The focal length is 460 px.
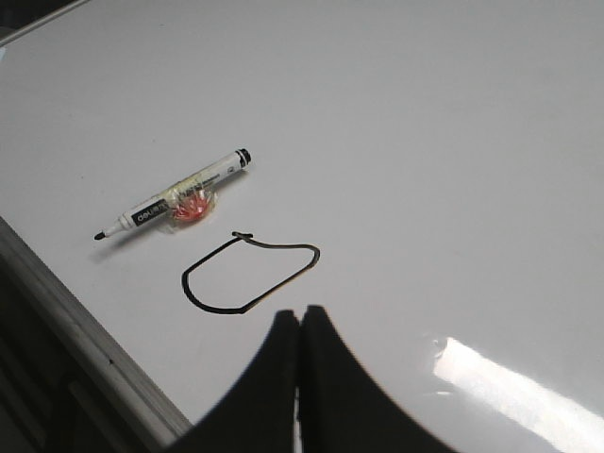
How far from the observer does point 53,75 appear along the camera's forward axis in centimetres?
55.7

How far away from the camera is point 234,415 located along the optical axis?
2.76 inches

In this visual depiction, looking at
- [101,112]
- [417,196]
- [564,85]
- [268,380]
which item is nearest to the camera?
[268,380]

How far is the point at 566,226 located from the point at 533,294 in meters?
0.065

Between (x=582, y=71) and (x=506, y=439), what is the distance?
355mm

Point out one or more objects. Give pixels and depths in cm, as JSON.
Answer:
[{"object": "marker", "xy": [175, 194], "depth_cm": 37.2}]

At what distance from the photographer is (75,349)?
0.319 m

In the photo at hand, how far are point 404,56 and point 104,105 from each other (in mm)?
328

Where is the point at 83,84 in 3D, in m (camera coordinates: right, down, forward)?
(-0.256, -0.152, 0.538)

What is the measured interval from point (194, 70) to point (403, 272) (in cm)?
34.5

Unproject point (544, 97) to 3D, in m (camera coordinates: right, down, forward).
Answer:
(0.218, -0.109, 0.426)

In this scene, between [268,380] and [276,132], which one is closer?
[268,380]

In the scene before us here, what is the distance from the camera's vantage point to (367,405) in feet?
0.241

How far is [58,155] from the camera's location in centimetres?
46.2

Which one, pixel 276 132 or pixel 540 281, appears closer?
pixel 540 281

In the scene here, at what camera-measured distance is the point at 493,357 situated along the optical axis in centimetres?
28.3

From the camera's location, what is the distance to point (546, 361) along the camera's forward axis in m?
0.278

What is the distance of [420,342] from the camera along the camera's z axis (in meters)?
0.294
